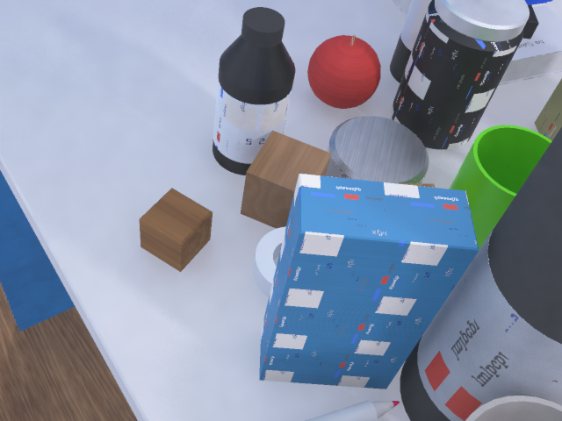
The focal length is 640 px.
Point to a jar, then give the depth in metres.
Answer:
[457, 67], 0.510 metres

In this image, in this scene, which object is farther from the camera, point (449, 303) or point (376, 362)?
point (376, 362)

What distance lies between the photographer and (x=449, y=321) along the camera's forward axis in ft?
1.173

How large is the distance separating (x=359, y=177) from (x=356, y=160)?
0.70 inches

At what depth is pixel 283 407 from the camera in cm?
41.4

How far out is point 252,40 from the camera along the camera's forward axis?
1.467ft

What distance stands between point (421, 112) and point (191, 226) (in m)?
0.236

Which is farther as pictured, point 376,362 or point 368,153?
point 368,153

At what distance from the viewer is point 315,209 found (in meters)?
0.304

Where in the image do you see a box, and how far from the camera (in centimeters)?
(361, 279), 32.4 centimeters

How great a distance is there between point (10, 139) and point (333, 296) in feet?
1.080

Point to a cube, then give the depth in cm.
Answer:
(279, 177), 47.1 cm

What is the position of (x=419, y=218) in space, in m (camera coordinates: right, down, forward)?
(0.067, 0.004, 0.309)

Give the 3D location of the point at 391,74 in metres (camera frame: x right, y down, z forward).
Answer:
(0.112, -0.138, 0.647)

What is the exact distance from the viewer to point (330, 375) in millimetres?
416

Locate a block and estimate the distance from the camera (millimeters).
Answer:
(176, 229), 445 millimeters

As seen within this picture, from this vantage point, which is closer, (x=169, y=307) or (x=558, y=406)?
(x=558, y=406)

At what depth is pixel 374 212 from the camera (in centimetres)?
30.8

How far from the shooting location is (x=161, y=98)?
1.898 feet

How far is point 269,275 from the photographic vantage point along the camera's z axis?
0.453m

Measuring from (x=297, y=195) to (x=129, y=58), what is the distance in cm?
35.6
